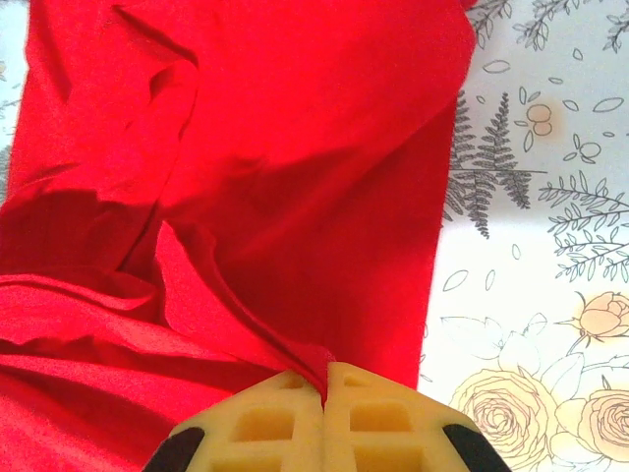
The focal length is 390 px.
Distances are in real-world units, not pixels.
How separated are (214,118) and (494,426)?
18.1cm

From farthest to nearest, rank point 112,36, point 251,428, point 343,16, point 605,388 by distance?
point 112,36
point 343,16
point 605,388
point 251,428

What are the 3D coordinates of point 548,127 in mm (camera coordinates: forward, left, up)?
(155, -94, 44)

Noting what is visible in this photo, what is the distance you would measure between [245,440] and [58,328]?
150 mm

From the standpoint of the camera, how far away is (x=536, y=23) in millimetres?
159

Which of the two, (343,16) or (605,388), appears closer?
(605,388)

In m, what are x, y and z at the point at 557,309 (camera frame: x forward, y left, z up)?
(0.149, -0.094, -0.029)

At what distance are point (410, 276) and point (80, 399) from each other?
154mm

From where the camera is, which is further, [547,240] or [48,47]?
[48,47]

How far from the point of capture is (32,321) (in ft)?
0.569

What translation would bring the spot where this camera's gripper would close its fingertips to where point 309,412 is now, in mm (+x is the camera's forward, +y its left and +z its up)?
(-26, 3, 4)

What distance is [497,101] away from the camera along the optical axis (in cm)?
16.1

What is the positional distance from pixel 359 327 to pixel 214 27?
0.509 ft

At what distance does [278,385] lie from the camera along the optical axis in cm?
7.8

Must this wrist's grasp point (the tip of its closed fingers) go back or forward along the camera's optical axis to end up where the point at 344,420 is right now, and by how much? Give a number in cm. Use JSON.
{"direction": "back", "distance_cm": 2.8}

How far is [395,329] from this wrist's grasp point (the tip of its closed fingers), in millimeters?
71

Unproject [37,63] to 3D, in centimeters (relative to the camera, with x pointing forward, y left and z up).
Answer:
(20.7, 15.3, 9.4)

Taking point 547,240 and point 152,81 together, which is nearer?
point 547,240

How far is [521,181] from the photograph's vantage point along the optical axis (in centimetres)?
15.6

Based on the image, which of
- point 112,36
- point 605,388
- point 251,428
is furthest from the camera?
point 112,36

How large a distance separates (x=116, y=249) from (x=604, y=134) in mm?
218

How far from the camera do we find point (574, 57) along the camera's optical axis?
0.507 ft

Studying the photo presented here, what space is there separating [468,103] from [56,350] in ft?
0.705

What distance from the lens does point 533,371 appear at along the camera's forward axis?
150 mm

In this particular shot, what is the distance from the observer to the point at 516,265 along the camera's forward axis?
0.154 meters

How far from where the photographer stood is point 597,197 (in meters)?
0.149

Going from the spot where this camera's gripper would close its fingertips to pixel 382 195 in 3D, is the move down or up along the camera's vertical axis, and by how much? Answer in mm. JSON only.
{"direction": "up", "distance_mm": 53}
